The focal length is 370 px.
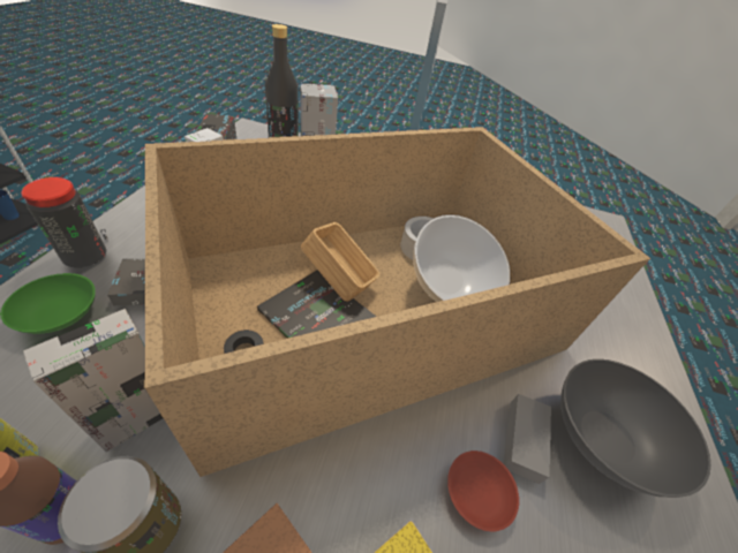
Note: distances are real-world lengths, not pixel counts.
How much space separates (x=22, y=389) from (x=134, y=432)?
171 mm

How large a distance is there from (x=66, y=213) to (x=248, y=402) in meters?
0.458

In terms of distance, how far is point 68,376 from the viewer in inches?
13.52

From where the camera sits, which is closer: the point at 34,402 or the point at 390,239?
the point at 34,402

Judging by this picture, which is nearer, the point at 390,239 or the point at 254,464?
the point at 254,464

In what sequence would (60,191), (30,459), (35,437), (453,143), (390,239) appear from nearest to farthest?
1. (30,459)
2. (35,437)
3. (60,191)
4. (453,143)
5. (390,239)

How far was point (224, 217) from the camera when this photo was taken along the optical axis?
25.48 inches

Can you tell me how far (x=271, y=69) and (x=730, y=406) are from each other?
196.1 cm

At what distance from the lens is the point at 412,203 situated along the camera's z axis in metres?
0.798

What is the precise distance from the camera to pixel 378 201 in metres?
0.757

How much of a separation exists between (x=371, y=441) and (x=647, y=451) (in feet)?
1.305

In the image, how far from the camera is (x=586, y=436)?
535 millimetres

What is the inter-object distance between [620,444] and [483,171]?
0.519m

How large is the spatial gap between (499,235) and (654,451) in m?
0.417

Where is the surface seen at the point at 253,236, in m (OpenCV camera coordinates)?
(-0.221, -0.076, 0.700)

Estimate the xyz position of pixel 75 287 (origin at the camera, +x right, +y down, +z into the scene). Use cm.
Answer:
(-47.0, 1.8, 59.0)

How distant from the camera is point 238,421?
0.377 meters

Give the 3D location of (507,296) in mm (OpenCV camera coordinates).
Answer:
(155, 23, 411)

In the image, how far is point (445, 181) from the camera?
0.790 meters

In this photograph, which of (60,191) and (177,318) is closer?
(177,318)

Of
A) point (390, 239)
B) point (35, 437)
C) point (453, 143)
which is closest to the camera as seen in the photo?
point (35, 437)

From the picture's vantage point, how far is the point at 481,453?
48.3 cm

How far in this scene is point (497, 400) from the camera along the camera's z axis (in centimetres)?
56.2
